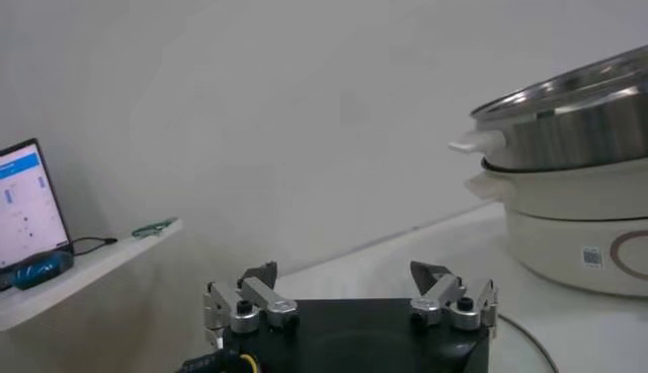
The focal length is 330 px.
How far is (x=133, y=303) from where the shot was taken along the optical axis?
788 mm

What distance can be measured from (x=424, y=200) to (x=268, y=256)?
368 millimetres

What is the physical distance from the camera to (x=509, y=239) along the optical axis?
0.464 metres

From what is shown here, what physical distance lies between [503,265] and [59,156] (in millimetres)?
897

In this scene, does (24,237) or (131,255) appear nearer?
(131,255)

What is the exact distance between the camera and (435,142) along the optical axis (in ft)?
2.291

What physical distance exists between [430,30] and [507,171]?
403mm

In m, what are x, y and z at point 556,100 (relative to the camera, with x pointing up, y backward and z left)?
(0.084, -0.314, -0.218)

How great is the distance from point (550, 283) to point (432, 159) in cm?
35.8

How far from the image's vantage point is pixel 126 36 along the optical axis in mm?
675

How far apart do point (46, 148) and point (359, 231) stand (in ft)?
2.342

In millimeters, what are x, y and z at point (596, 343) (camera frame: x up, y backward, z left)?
(-139, -299, -245)

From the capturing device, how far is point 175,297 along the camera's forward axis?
2.560ft

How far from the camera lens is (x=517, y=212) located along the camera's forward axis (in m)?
0.407

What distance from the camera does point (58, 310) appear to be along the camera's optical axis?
2.623 feet

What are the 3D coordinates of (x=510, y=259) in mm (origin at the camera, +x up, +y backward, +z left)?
(-101, -477, -265)

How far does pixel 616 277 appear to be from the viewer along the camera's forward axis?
323 millimetres

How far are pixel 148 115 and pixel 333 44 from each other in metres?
0.417

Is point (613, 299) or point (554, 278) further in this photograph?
point (554, 278)

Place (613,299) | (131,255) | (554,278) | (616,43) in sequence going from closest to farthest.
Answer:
(613,299) → (554,278) → (131,255) → (616,43)

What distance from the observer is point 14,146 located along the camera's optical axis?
668mm

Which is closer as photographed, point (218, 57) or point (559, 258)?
point (559, 258)

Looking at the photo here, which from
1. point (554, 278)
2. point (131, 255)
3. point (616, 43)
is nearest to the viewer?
point (554, 278)
